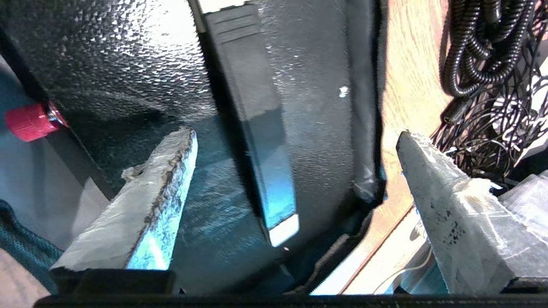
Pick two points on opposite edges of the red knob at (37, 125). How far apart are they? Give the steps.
True size ≈ 2.4 cm
Edges: (31, 105), (41, 137)
Size in the image = √((41 - 31)² + (137 - 105)²) = 34 px
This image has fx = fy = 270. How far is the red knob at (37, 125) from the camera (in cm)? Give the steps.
Distance = focal length · true size / size in the image = 270 · 2.4 / 34 = 19.1 cm
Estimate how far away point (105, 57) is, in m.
0.199
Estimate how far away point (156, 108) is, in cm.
23.2
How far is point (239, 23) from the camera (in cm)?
22.3
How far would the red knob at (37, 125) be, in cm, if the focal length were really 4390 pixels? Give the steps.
Distance = focal length · true size / size in the image = 4390 · 2.4 / 34 = 309.9 cm
